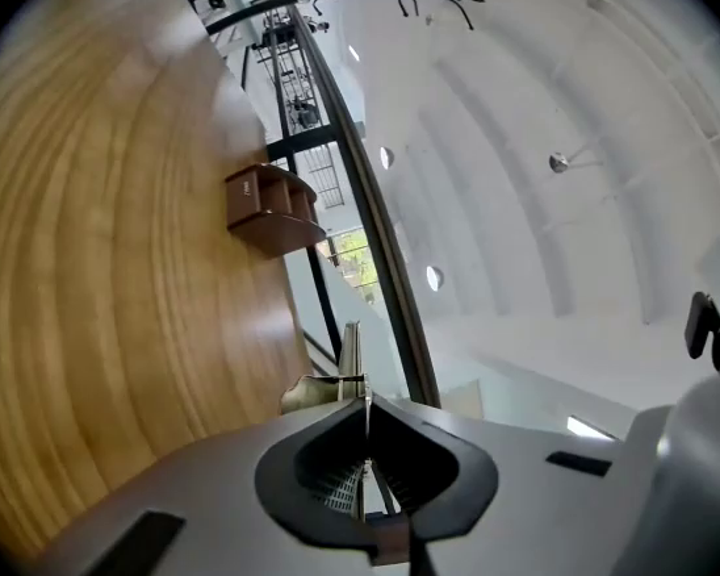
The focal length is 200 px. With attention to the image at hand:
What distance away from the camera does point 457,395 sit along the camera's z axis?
2878 millimetres

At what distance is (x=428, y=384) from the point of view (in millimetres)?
495

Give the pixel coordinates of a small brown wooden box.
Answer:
[267,211]

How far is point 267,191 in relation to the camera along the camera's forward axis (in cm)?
31.4

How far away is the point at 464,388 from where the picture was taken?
2.893 metres

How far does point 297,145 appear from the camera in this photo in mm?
613

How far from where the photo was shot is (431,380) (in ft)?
1.642
